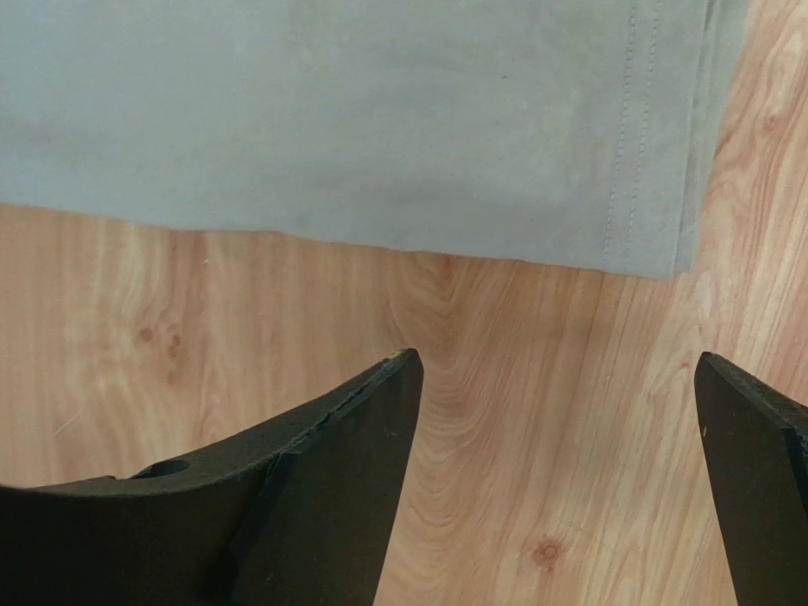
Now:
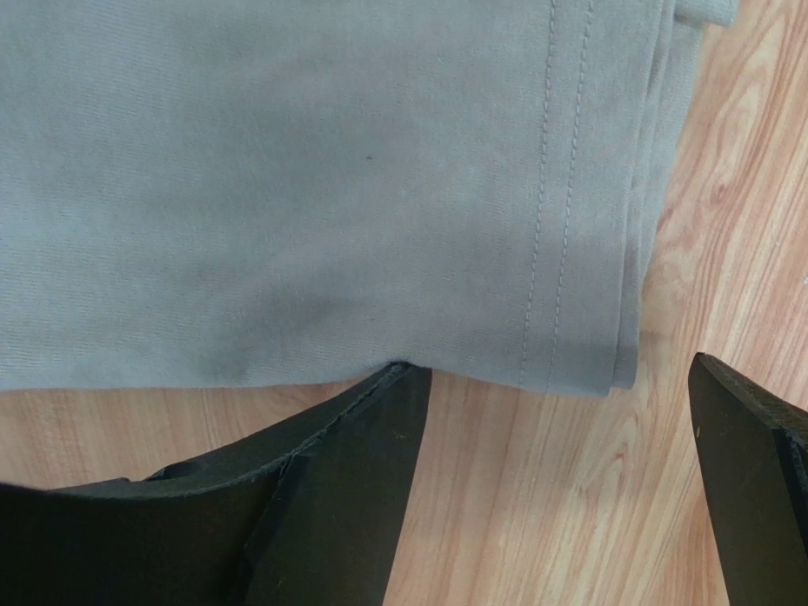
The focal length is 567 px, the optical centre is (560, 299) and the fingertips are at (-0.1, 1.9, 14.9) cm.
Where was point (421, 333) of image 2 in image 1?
[530, 220]
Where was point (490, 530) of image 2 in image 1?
[567, 425]
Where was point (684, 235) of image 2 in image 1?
[741, 157]
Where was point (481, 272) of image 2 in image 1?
[577, 171]
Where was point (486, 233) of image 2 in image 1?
[583, 140]
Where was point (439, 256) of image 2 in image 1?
[547, 155]
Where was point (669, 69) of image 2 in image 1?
[724, 13]
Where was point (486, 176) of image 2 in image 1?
[585, 96]
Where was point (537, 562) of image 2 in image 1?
[607, 469]
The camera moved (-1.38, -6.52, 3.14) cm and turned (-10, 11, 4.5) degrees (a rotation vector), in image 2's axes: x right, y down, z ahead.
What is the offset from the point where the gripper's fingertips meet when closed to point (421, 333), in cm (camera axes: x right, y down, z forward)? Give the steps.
In image 1: (530, 220)
Lens distortion: small
Without the rotation = (530, 220) rotated by (10, -11, -4.5) degrees = (404, 118)
Shift in y = 118 - 333 = -215 px
Pixels from centre = 118 - 299 = -181 px
Depth = (focal length · move down - pixels from centre · move ahead) / shift = (567 · (-6.52) - (-181) · 3.14) / (-215) = (-3696.84 - (-568.34)) / (-215) = -3128.5 / (-215) = 14.6 cm
Right of the camera = (x - centre x) · depth / focal length = (421 - 560) · 14.6 / 567 = -3.6 cm
Down from the camera = (y - centre y) · depth / focal length = (333 - 299) · 14.6 / 567 = 0.9 cm
Offset = (right, down, depth) - fingertips = (-3.6, 0.9, 14.6) - (-0.1, 1.9, 14.9) = (-3.5, -1.0, -0.3) cm
Between the fingers? maybe
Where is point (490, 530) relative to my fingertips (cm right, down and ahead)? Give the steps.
In image 1: (567, 425)
Lens distortion: small
Without the rotation = (567, 425) rotated by (10, -11, -4.5) degrees = (464, 328)
Shift in y = 328 - 530 = -202 px
Pixels from centre = 328 - 299 = 29 px
Depth = (focal length · move down - pixels from centre · move ahead) / shift = (567 · (-6.52) - 29 · 3.14) / (-202) = (-3696.84 - 91.06) / (-202) = -3787.9 / (-202) = 18.8 cm
Right of the camera = (x - centre x) · depth / focal length = (490 - 560) · 18.8 / 567 = -2.3 cm
Down from the camera = (y - centre y) · depth / focal length = (530 - 299) · 18.8 / 567 = 7.7 cm
Offset = (right, down, depth) - fingertips = (-2.3, 7.7, 18.8) - (-0.1, 1.9, 14.9) = (-2.2, 5.8, 3.9) cm
Between the fingers? no
